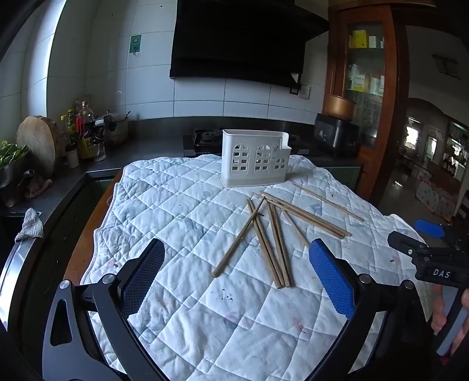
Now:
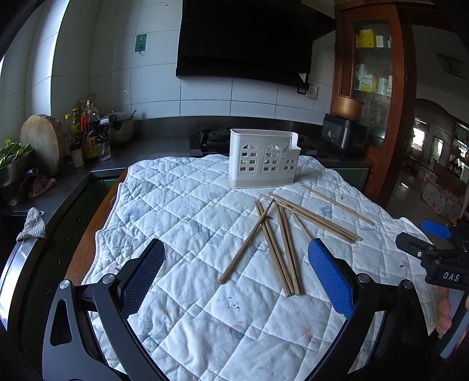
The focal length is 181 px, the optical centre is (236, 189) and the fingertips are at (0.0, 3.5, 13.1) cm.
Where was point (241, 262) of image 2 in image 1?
[234, 257]
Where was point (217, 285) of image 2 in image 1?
[211, 278]
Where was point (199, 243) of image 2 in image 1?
[193, 239]
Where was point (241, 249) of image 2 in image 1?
[234, 245]
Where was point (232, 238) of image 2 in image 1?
[224, 234]
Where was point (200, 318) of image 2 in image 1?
[195, 309]
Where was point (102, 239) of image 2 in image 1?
[100, 237]
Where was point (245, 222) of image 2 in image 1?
[237, 218]
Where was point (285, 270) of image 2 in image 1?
[276, 263]
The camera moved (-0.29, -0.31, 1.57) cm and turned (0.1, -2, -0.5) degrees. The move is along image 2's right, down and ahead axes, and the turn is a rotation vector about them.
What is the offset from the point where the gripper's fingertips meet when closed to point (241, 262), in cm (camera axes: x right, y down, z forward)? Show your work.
Match in image 1: (234, 257)
Lens distortion: small
Without the rotation = (234, 257) rotated by (-0.1, 2, 0.5) degrees = (240, 257)
Disparity in y = 257 − 262 = -5 px, too small to triangulate
Depth ≈ 26.3 cm
Right of the camera ≈ 0.8 cm
Down from the camera ≈ 11.3 cm
Offset = (right, down, depth) − fingertips = (0.8, 11.3, 26.3) − (0.0, 3.5, 13.1) = (0.8, 7.8, 13.2) cm
Between the fingers? no
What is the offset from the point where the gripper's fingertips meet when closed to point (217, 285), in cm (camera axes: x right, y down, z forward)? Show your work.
Match in image 1: (211, 278)
Lens distortion: too large to triangulate
Depth ≈ 22.4 cm
Right of the camera ≈ -2.7 cm
Down from the camera ≈ 13.1 cm
Offset = (right, down, depth) − fingertips = (-2.7, 13.1, 22.4) − (0.0, 3.5, 13.1) = (-2.7, 9.6, 9.3) cm
Between the fingers? no
